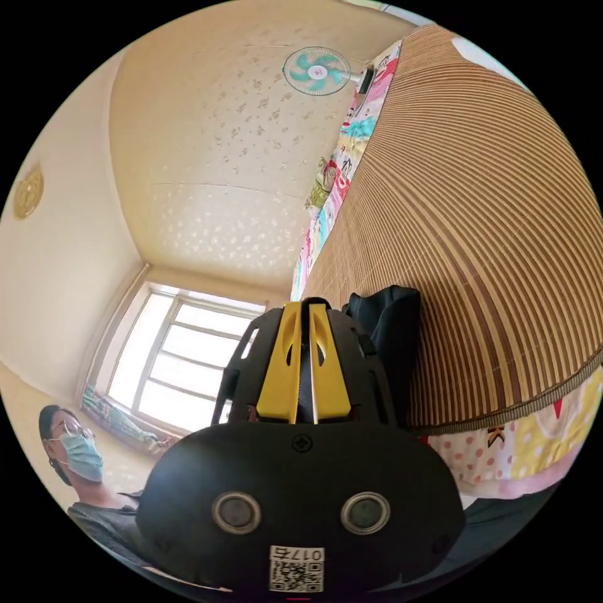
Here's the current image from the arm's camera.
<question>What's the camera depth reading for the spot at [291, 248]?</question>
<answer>2.15 meters.</answer>
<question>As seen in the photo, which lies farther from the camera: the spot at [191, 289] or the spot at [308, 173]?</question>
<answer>The spot at [191, 289].</answer>
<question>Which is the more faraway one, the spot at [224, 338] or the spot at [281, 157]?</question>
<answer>The spot at [224, 338].</answer>
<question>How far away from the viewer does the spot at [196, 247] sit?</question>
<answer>2.19 meters.</answer>
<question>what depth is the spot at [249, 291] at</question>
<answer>2.70 meters.</answer>
